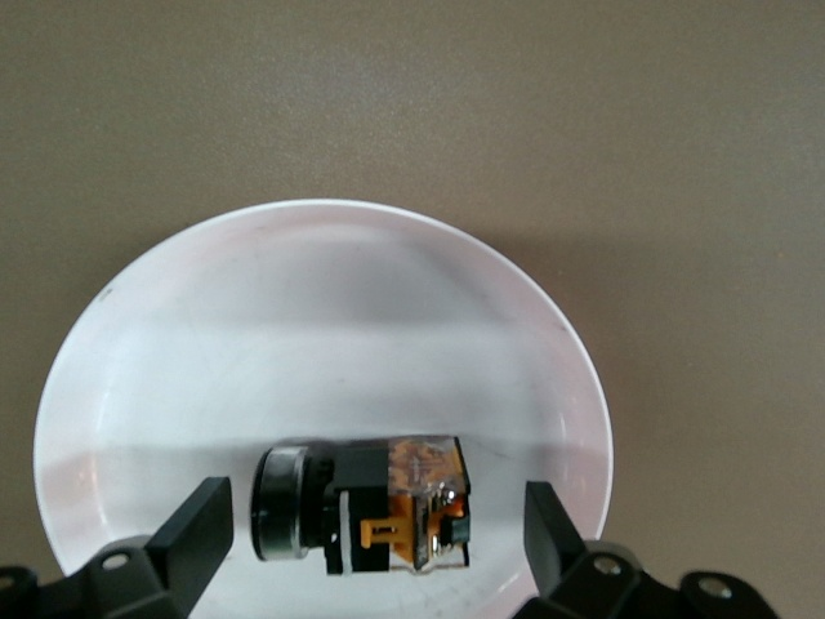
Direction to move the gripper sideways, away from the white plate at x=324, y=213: right.
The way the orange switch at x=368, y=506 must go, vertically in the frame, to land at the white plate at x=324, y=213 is up.
